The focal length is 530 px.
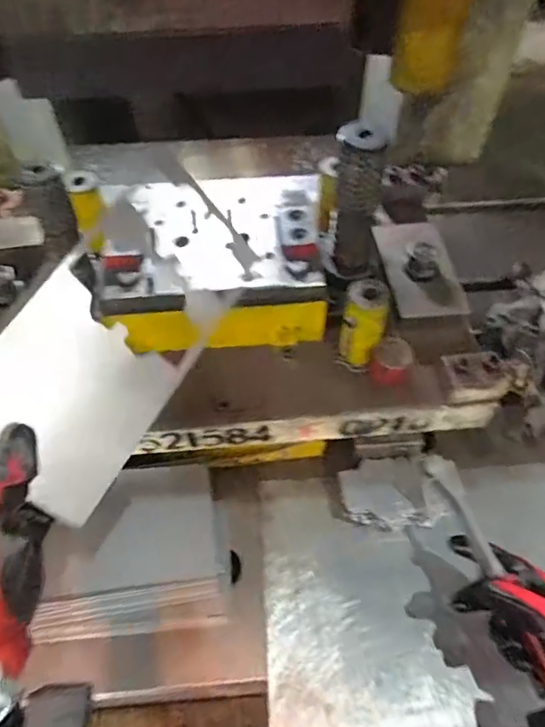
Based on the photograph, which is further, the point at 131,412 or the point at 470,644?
the point at 470,644

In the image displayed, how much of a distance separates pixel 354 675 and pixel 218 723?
2.549ft

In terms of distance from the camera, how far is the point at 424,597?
22.39 inches

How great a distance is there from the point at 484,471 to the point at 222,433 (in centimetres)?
35.4

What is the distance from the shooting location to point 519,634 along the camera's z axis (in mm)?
443

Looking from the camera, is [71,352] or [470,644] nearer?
[71,352]

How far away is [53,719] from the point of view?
0.273 m

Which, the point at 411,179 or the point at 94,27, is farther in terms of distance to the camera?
the point at 411,179

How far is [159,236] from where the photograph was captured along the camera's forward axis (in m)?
0.573

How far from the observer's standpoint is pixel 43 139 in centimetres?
102.5

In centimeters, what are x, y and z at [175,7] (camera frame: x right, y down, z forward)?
(-5.9, -21.8, 32.2)

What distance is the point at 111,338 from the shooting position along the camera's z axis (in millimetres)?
372

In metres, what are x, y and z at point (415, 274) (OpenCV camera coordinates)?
(0.168, -0.104, 0.617)

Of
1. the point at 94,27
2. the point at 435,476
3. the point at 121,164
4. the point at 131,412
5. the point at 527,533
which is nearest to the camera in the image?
the point at 94,27

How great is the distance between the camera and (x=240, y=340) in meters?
0.569

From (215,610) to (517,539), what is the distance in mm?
365

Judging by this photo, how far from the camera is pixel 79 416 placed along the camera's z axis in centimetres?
36.2

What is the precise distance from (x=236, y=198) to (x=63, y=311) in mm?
322

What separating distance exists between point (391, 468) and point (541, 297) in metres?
0.357

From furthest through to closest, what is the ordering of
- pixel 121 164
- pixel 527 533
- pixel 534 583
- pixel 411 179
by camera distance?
pixel 121 164 → pixel 411 179 → pixel 527 533 → pixel 534 583

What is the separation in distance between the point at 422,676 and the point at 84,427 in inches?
16.46

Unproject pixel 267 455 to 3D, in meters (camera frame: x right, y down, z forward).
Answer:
(-0.006, 0.106, 0.612)

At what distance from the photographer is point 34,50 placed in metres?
0.329
